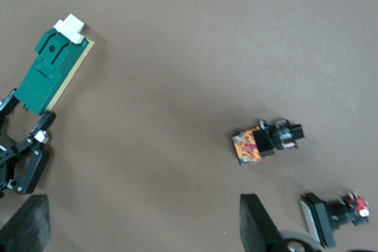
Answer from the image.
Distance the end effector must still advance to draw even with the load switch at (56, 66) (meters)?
0.243 meters
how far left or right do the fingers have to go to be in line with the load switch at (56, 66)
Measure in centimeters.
11.8 centimeters left
